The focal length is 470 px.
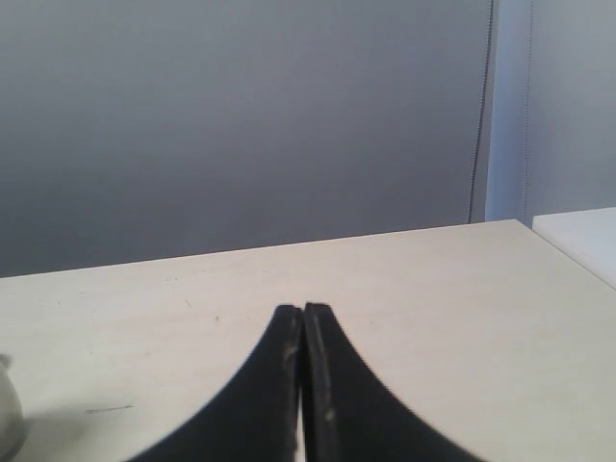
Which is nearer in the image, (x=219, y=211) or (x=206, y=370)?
(x=206, y=370)

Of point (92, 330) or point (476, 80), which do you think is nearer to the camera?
point (92, 330)

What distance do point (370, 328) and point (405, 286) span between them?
0.314 ft

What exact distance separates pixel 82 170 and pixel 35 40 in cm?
22.9

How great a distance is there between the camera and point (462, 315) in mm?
512

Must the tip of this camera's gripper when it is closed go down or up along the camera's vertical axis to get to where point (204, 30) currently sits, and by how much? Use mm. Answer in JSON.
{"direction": "up", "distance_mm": 346}

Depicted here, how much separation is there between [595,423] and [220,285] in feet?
1.39

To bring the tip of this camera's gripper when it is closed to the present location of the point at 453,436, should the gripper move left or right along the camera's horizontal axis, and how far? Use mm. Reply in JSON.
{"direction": "right", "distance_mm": 113}

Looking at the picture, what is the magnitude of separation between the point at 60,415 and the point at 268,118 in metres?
0.61

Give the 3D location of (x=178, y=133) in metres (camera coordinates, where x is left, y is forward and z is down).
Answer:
(0.238, 0.884, -0.146)

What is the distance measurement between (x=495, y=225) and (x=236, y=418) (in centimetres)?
71.4

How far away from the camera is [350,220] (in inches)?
39.81

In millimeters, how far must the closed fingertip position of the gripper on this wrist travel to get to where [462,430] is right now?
310

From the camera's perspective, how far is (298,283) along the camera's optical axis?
1.989 feet

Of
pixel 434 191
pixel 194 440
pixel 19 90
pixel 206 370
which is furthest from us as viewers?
pixel 434 191

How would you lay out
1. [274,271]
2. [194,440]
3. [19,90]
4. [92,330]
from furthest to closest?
[19,90]
[274,271]
[92,330]
[194,440]

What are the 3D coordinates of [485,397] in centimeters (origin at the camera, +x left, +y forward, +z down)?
(-14.9, 39.9, 15.5)

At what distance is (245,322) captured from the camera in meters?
0.53

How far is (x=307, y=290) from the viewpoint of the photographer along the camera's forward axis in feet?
1.93

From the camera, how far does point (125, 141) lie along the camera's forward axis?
34.47 inches

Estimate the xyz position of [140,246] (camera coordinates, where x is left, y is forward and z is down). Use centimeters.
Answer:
(33.4, 95.6, 7.1)

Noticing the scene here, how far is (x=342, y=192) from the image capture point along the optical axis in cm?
98.3

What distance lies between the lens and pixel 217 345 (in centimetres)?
50.0

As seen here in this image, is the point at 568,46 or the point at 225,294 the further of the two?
the point at 568,46

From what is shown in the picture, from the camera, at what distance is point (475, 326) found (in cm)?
49.1

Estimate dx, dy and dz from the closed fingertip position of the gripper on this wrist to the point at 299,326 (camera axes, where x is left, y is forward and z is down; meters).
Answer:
(0.001, -0.019, -0.007)

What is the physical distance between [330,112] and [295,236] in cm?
26.9
